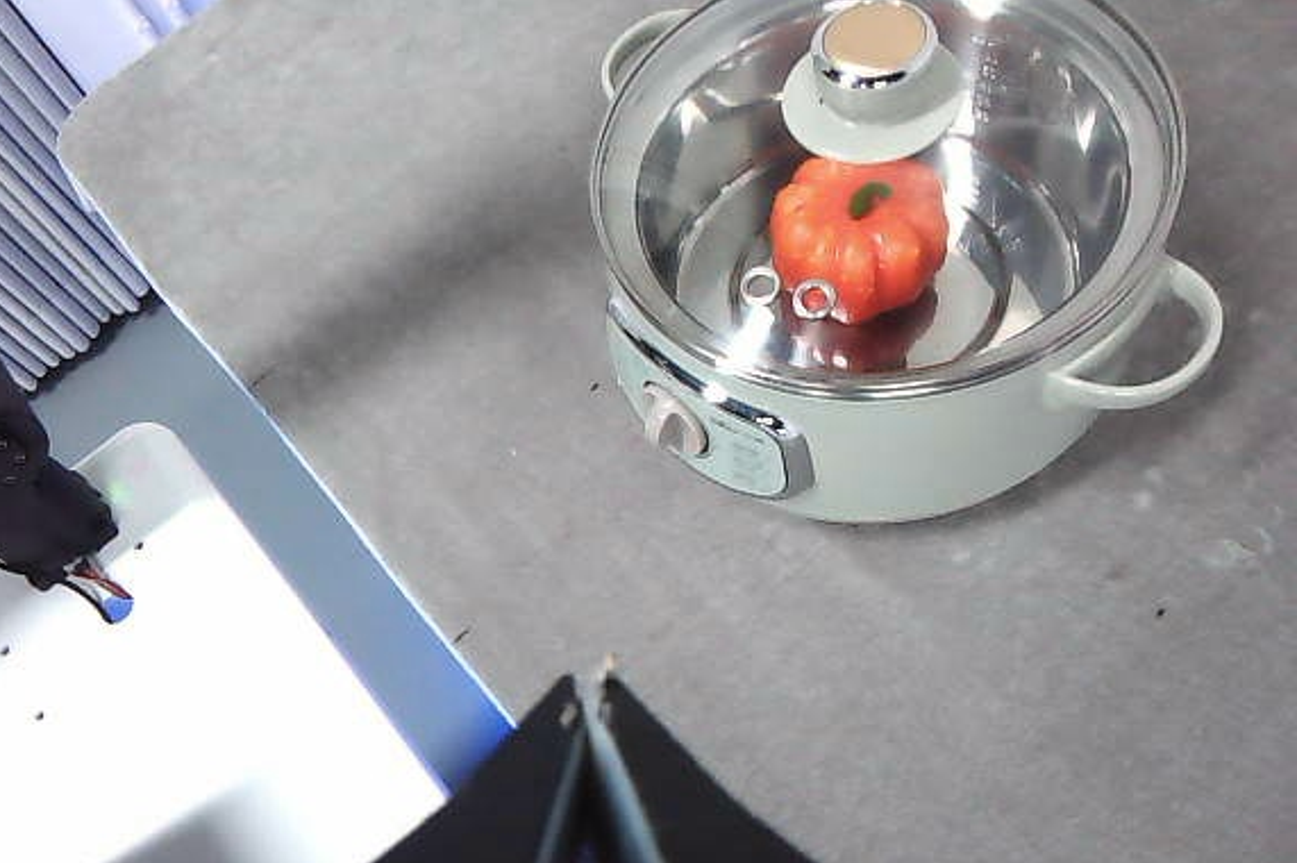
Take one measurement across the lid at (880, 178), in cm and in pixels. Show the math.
Real size ≈ 23.9 cm
Edges: (593, 178), (1182, 178)
Apparent size = 1182 - 593 = 589 px
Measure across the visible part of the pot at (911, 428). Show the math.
Real size ≈ 23.0 cm
Edges: (606, 291), (1183, 175)
Apparent size = sqrt((1183 - 606)^2 + (291 - 175)^2) = 589 px
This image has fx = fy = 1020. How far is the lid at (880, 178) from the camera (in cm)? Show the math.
Depth = focal length * real size / apparent size = 1020 * 23.9 / 589 = 41.4 cm
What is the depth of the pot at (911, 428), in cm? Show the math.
Depth = focal length * real size / apparent size = 1020 * 23.0 / 589 = 39.8 cm
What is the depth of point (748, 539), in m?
0.515
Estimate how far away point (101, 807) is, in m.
0.522
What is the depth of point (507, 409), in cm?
57.6
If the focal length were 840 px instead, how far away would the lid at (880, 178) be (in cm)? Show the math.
Depth = focal length * real size / apparent size = 840 * 23.9 / 589 = 34.1 cm
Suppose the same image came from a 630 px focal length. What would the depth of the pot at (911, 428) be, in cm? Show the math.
Depth = focal length * real size / apparent size = 630 * 23.0 / 589 = 24.6 cm
